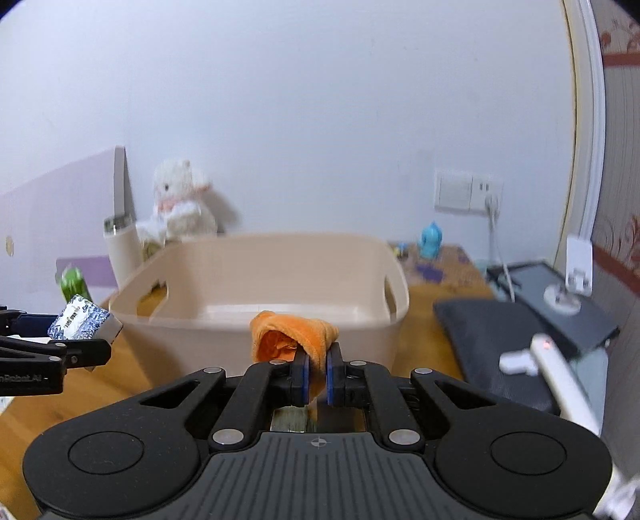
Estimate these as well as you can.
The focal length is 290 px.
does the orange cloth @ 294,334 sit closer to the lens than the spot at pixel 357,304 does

yep

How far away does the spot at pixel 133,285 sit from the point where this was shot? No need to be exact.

12 inches

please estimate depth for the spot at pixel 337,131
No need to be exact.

23 inches

